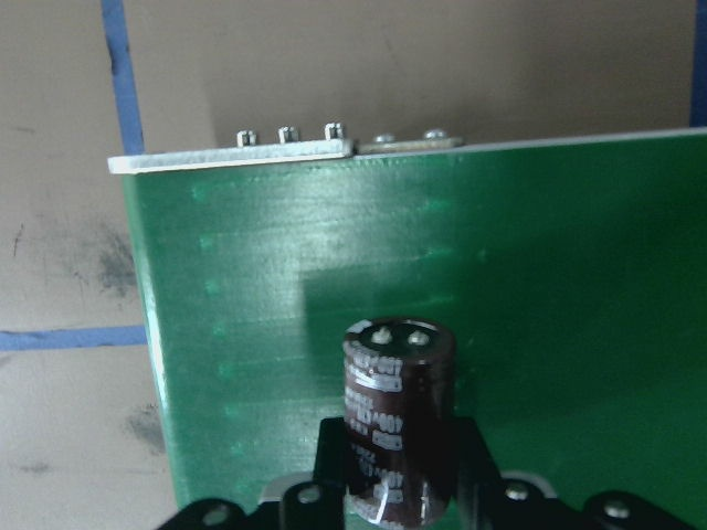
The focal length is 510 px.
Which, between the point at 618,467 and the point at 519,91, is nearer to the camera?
the point at 618,467

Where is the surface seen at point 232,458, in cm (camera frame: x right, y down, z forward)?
(-4.6, 7.1, 18.6)

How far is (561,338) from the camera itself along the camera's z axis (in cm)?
16.7

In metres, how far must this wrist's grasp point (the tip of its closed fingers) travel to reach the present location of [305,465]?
0.041

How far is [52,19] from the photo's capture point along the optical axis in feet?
0.742

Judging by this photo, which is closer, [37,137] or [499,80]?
[499,80]

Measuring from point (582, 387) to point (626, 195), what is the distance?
0.064m

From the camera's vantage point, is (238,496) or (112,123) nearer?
(238,496)

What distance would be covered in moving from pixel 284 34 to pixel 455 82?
0.075 m

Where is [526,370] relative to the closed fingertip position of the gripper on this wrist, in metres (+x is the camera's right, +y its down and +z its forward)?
(0.044, -0.023, 0.009)

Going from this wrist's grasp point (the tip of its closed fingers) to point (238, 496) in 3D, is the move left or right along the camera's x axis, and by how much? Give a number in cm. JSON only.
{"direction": "left", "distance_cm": 5.6}

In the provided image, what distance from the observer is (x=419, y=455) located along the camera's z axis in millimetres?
134

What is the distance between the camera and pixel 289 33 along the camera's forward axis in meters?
0.216

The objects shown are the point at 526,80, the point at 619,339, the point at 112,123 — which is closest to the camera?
the point at 619,339

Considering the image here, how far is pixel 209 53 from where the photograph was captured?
0.727ft

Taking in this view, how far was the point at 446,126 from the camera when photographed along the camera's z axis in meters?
0.217

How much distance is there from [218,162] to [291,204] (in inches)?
1.04

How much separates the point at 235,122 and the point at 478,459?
0.562ft

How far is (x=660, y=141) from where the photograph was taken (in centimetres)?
14.8

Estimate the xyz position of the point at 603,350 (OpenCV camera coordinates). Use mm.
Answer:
(80, 28, 166)

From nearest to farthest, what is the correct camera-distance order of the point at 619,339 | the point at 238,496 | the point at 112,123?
the point at 619,339 → the point at 238,496 → the point at 112,123

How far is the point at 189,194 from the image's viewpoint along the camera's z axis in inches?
6.55

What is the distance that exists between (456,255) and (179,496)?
13.7cm

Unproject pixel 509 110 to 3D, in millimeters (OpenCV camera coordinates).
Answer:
(63, -64, 212)

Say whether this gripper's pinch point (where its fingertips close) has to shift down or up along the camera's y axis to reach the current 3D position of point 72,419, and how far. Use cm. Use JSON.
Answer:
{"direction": "down", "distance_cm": 2.4}

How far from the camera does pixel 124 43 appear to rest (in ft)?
0.738

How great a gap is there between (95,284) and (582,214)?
22.2 cm
